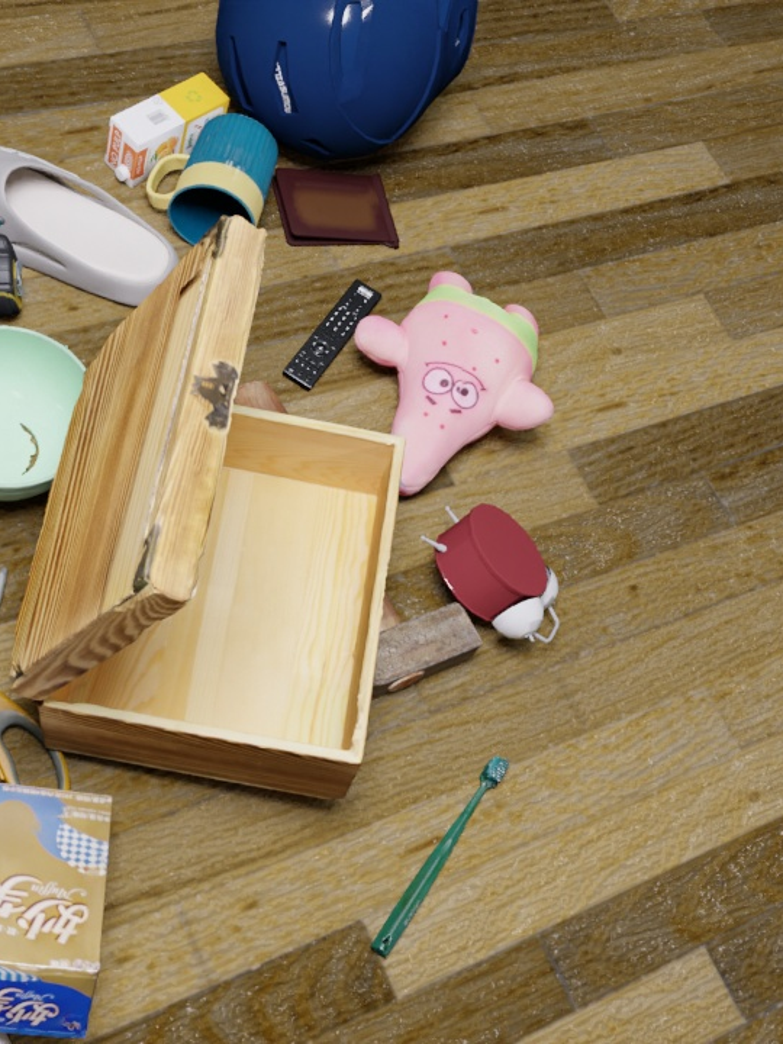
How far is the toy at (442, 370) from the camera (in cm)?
119.6
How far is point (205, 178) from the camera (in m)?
1.21
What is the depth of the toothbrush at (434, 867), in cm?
102.5
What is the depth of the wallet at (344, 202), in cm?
131.2
